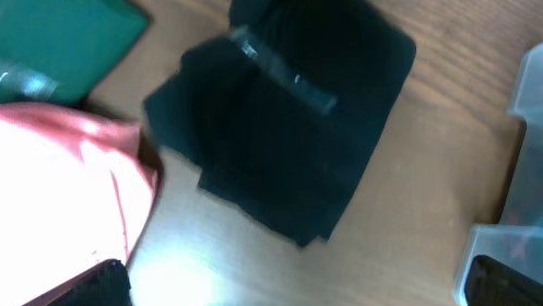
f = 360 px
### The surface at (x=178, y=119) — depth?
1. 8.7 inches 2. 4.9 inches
1. 8.7 inches

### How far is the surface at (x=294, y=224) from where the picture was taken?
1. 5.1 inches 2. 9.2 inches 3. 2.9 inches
2. 9.2 inches

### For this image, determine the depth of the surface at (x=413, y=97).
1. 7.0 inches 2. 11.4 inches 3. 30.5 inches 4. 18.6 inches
2. 11.4 inches

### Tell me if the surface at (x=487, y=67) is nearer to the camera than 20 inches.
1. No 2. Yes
2. Yes

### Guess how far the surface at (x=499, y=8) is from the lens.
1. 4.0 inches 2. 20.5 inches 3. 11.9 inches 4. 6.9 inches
3. 11.9 inches

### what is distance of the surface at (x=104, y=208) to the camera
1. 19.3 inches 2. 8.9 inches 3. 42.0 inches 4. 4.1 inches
2. 8.9 inches

